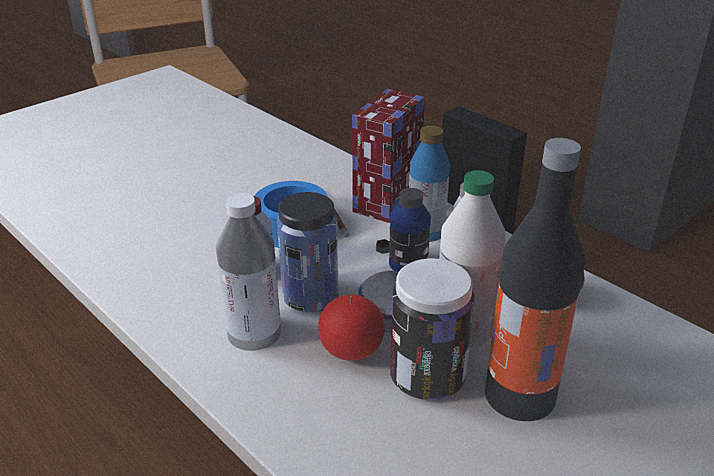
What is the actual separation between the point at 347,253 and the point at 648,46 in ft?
4.809

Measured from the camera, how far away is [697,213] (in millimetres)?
2541

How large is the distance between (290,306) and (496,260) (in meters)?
0.272

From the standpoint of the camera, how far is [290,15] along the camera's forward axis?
435.1 cm

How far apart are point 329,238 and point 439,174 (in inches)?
8.09

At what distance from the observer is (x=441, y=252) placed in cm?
80.1

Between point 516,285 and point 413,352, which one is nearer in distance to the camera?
point 516,285

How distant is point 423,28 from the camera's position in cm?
415.8

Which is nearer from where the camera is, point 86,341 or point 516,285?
point 516,285

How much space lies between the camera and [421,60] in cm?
375.2

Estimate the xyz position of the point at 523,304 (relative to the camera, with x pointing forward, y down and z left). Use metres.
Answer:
(0.691, 0.062, -0.156)

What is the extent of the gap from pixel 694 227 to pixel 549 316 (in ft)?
6.648

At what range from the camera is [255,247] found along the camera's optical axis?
2.596ft

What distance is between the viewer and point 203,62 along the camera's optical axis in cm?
248.1

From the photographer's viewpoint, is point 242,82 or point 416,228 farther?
point 242,82

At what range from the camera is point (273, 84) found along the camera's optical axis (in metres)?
3.503

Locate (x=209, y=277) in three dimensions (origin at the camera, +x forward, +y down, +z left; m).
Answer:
(0.977, 0.052, 0.195)

